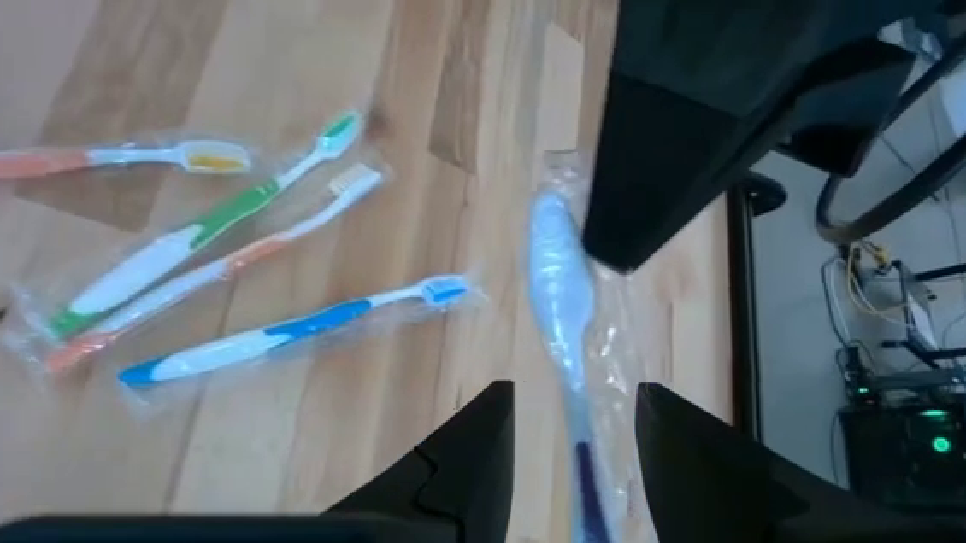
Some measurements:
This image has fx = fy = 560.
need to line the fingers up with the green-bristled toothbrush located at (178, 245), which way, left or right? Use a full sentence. In the photo, the green-bristled toothbrush located at (178, 245) is found to the left of the gripper.
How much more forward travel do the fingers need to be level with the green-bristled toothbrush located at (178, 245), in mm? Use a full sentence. The forward distance from the fingertips along the gripper's axis to the green-bristled toothbrush located at (178, 245) is 158 mm.
